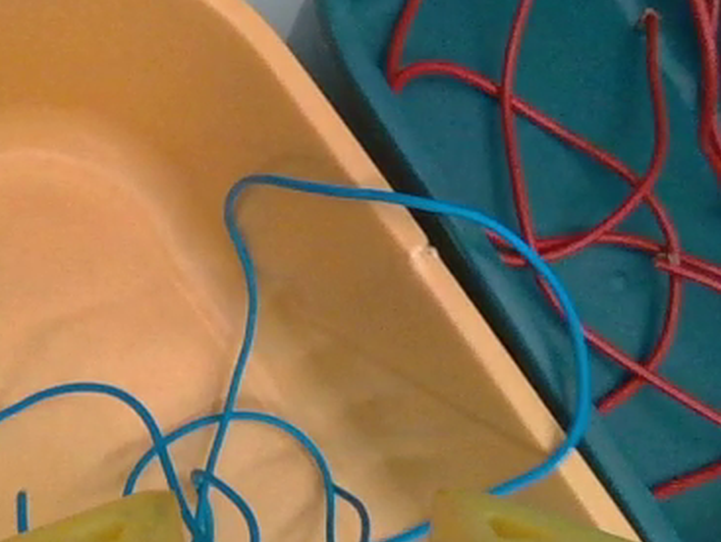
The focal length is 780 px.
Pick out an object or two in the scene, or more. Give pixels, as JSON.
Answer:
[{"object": "blue cables", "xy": [252, 287]}]

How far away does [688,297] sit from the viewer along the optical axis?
0.786 ft

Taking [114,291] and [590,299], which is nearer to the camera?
[114,291]

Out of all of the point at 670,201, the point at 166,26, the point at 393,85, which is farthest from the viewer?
the point at 670,201

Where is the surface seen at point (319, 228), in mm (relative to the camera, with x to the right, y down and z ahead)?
(-8, -8, 148)

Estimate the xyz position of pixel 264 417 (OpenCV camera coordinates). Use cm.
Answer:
(-2.2, 3.4, 17.8)

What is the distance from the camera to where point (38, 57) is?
5.75 inches

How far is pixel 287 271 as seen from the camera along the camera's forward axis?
165 mm

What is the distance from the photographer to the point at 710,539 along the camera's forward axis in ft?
0.737

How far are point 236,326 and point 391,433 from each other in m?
0.043

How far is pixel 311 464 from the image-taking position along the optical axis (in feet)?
0.594

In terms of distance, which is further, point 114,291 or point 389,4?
point 389,4

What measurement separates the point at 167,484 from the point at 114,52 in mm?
92

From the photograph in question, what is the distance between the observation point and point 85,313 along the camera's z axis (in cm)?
16.7

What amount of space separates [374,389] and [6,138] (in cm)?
9.7

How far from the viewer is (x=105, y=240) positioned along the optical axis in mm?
172

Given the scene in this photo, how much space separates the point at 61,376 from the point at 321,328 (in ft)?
0.187

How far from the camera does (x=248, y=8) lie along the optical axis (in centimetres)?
13.1
